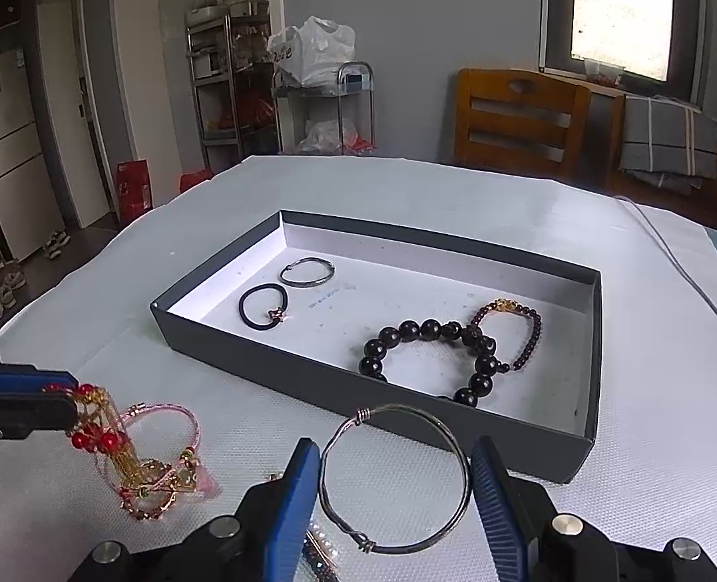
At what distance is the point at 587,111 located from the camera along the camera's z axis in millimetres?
948

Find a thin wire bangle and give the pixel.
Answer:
[398, 477]

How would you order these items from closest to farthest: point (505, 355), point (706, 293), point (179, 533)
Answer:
point (179, 533) < point (505, 355) < point (706, 293)

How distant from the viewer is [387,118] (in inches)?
52.61

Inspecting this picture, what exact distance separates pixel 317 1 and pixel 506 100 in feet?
2.512

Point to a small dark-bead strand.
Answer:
[519,325]

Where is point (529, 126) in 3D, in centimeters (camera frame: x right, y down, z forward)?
(49.4, -51.1, 108.3)

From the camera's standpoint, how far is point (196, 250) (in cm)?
43.4

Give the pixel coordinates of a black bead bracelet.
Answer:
(429, 352)

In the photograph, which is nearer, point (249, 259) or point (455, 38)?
point (249, 259)

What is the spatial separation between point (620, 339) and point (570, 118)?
0.983 metres

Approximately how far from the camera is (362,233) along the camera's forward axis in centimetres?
36.3

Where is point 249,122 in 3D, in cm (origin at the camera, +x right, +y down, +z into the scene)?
(-70.1, -108.6, 239.9)

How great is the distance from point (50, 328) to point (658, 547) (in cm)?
52.9

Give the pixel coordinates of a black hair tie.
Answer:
[263, 308]

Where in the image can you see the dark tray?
(589, 339)

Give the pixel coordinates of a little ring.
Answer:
(308, 273)

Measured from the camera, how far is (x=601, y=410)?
0.706ft

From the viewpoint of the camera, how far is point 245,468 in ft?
0.669

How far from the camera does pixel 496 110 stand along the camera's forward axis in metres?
1.155

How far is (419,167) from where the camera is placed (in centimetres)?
61.6

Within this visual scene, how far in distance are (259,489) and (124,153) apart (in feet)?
8.541
